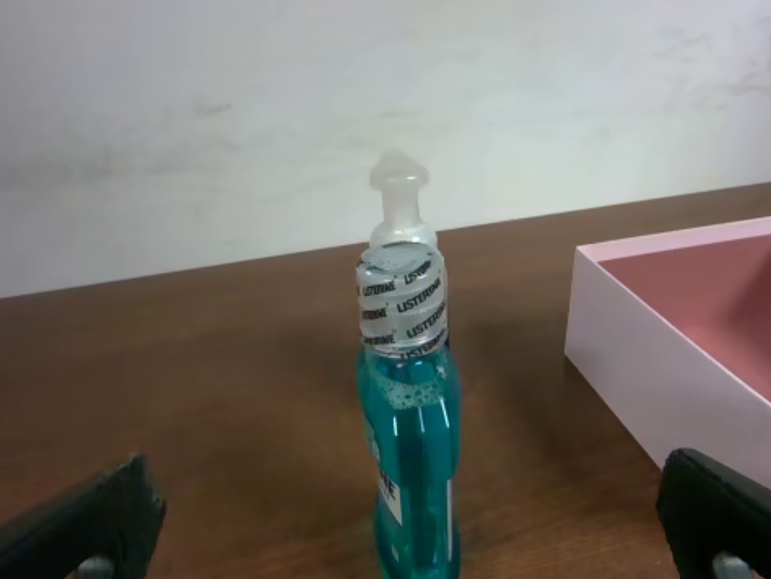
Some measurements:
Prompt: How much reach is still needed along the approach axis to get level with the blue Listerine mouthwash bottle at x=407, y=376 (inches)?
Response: about 3.3in

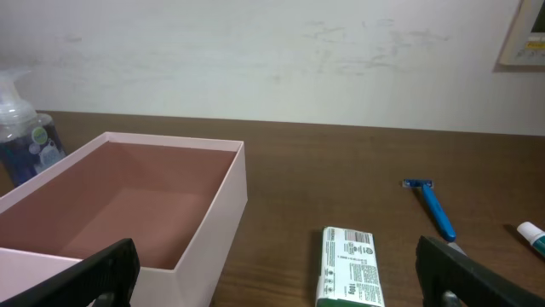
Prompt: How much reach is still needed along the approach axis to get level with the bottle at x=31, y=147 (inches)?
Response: about 10.5in

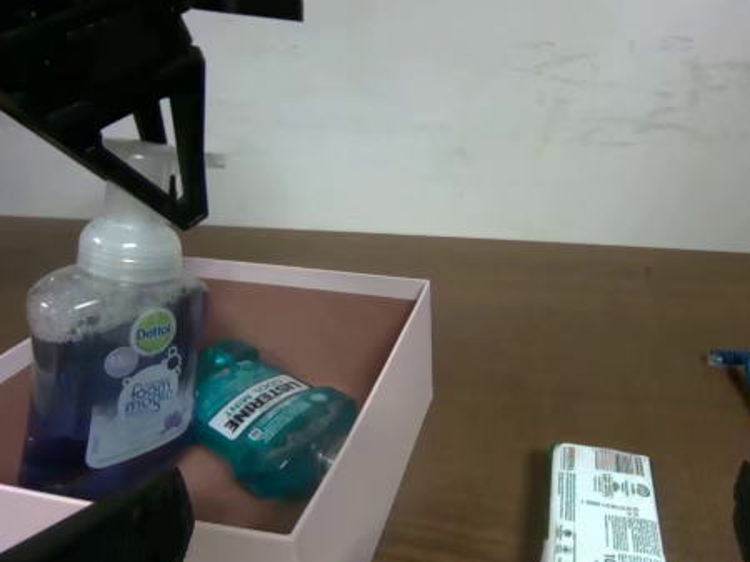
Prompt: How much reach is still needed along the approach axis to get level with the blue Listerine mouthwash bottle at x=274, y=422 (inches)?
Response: about 6.9in

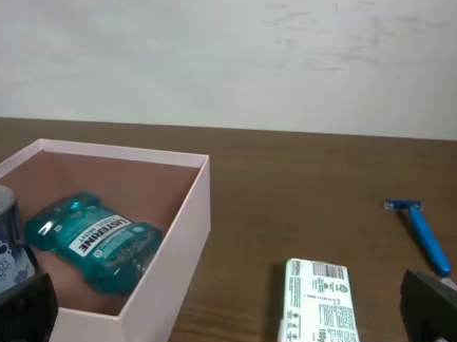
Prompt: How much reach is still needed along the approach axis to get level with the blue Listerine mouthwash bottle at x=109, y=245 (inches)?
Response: about 6.9in

